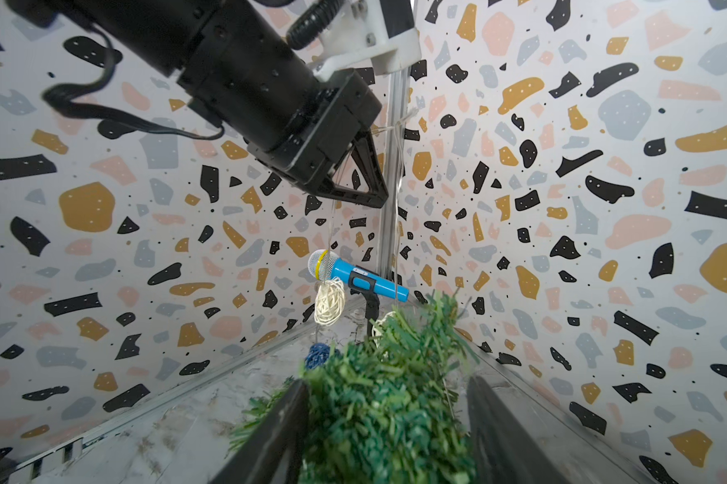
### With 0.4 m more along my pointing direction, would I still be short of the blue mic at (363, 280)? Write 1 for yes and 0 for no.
0

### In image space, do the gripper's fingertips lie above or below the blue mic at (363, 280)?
The gripper's fingertips appear below the blue mic at (363, 280) in the camera image.

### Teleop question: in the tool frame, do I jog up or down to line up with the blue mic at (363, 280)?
Move down.

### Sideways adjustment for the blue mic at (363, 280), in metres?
From here, 0.044 m to the left.

